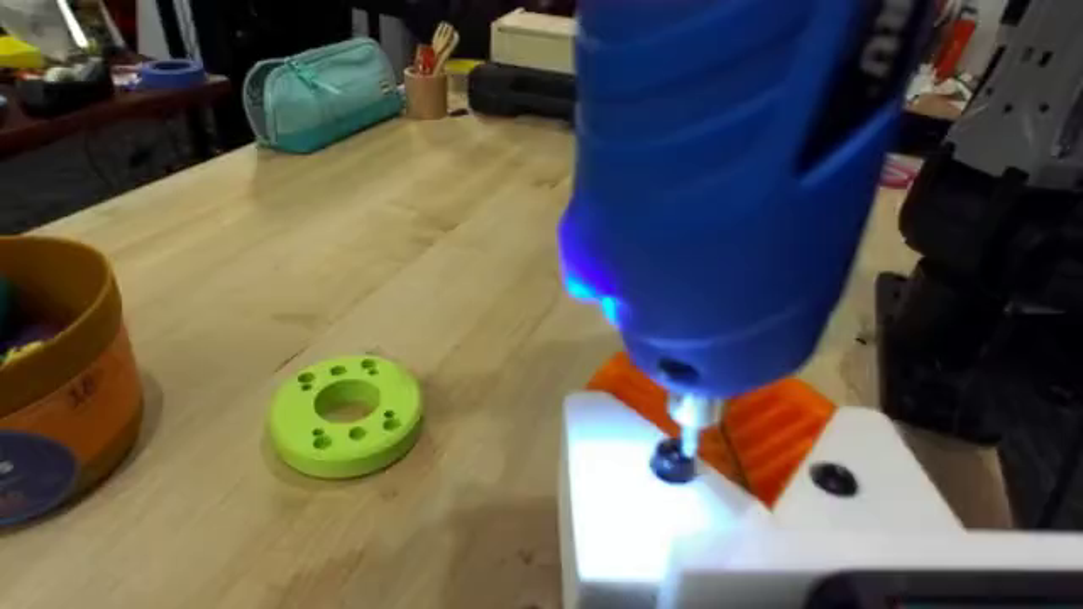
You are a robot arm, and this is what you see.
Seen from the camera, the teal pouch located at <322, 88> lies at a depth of 71.5 cm.
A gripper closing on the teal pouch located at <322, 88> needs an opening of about 10.9 cm.
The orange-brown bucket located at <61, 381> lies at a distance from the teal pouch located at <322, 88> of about 52.1 cm.
